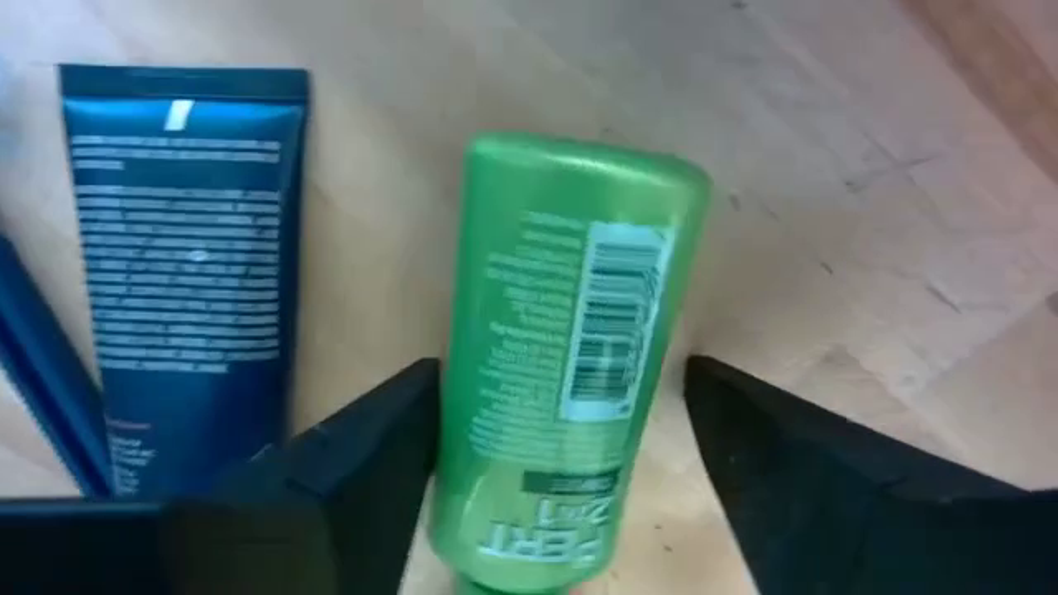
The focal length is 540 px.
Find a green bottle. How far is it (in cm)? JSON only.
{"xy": [582, 212], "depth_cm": 7.1}
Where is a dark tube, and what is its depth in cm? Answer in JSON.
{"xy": [185, 134], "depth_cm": 9.2}
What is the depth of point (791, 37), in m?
0.09
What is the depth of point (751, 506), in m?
0.08
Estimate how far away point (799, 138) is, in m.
0.09
